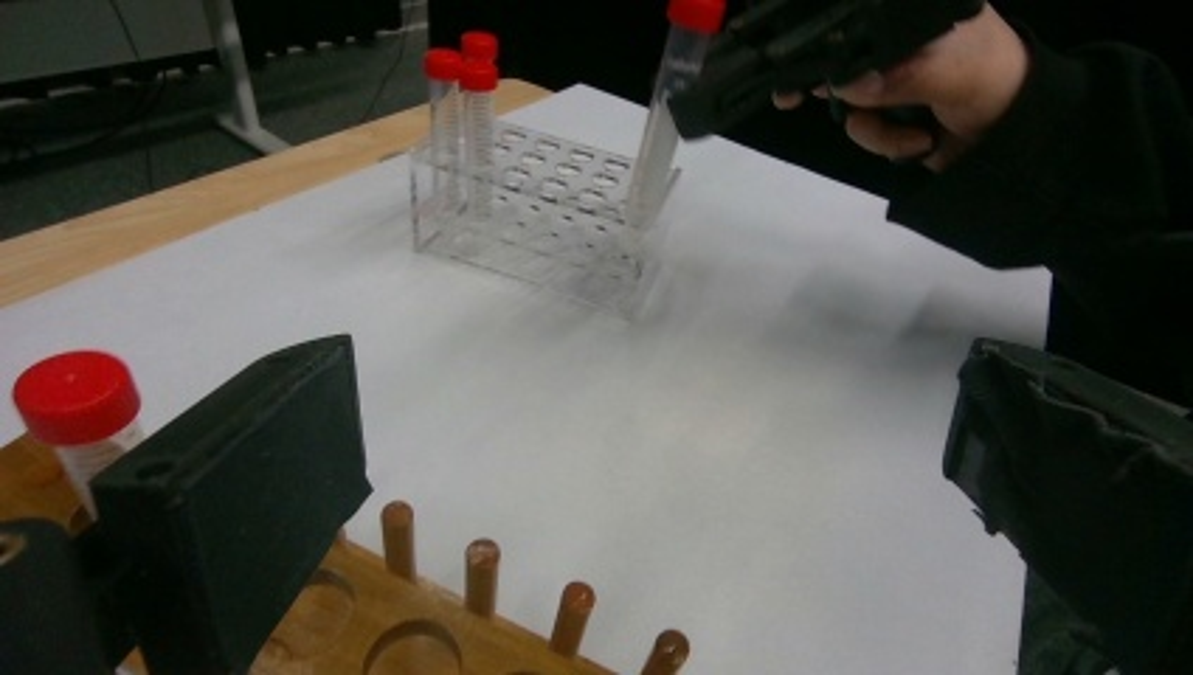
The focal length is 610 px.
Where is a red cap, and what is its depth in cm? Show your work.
Position in the image: (77, 397)
Endpoints: (77, 352), (77, 442)
Apparent span = 442 - 352 = 90 px
Physical span: about 2.1 cm
Depth = focal length * physical span / apparent span = 610 * 2.1 / 90 = 14.2 cm
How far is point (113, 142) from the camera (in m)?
1.606
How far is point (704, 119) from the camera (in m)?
0.256
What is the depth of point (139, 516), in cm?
5.4
